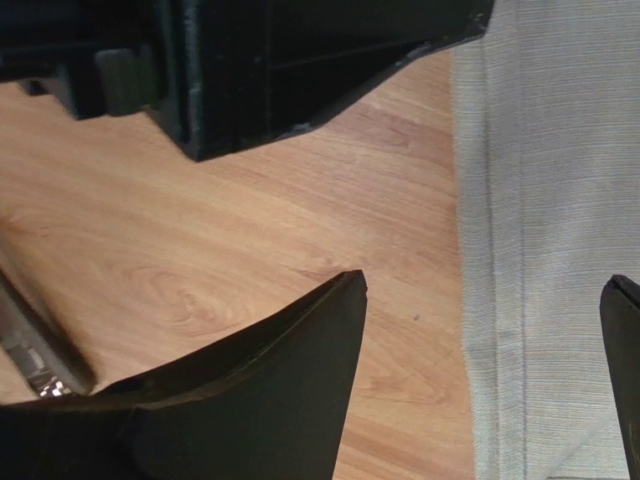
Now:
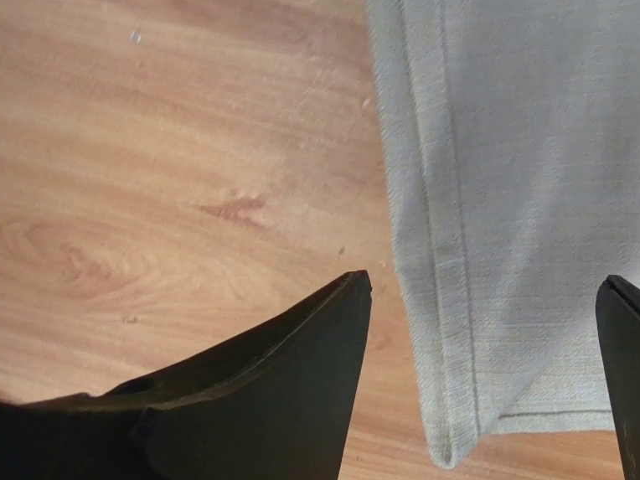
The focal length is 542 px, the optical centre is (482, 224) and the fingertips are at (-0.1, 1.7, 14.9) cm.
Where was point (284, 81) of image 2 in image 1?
[384, 176]
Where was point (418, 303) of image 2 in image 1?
[480, 378]
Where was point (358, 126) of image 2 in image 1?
[442, 217]
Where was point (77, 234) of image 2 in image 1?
[193, 283]
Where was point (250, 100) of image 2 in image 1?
[353, 189]
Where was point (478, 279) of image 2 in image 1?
[533, 361]
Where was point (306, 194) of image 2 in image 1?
[391, 268]
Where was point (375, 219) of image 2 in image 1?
[448, 293]
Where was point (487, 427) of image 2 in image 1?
out of view
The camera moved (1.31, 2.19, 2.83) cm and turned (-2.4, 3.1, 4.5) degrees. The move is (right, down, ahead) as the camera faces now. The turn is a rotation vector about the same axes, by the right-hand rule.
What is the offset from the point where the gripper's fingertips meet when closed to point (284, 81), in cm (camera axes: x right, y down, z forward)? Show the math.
Same point in image 1: (384, 176)
Lens distortion: small
Corrected for the turn = (384, 176) rotated by (2.4, -3.1, -4.5) degrees = (348, 161)
Parallax in y = 161 - 81 = 80 px
Pixels from centre = 161 - 224 = -63 px
Depth = (focal length × move down - pixels from centre × move ahead) / parallax = (542 × 2.19 - (-63) × 2.83) / 80 = (1186.98 - (-178.29)) / 80 = 1365.27 / 80 = 17.1 cm
Right of the camera = (x - centre x) × depth / focal length = (284 - 482) × 17.1 / 542 = -6.2 cm
Down from the camera = (y - centre y) × depth / focal length = (81 - 224) × 17.1 / 542 = -4.5 cm
Offset = (right, down, depth) - fingertips = (-6.2, -4.5, 17.1) - (-0.1, 1.7, 14.9) = (-6.1, -6.2, 2.2) cm
Between the fingers? no
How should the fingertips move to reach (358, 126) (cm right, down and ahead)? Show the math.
Same point in image 1: (442, 217)
Lens distortion: small
Corrected for the turn = (442, 217) rotated by (2.4, -3.1, -4.5) degrees = (411, 199)
Parallax in y = 199 - 126 = 73 px
Pixels from centre = 199 - 224 = -25 px
Depth = (focal length × move down - pixels from centre × move ahead) / parallax = (542 × 2.19 - (-25) × 2.83) / 73 = (1186.98 - (-70.75)) / 73 = 1257.73 / 73 = 17.2 cm
Right of the camera = (x - centre x) × depth / focal length = (358 - 482) × 17.2 / 542 = -3.9 cm
Down from the camera = (y - centre y) × depth / focal length = (126 - 224) × 17.2 / 542 = -3.1 cm
Offset = (right, down, depth) - fingertips = (-3.9, -3.1, 17.2) - (-0.1, 1.7, 14.9) = (-3.8, -4.8, 2.3) cm
Between the fingers? no
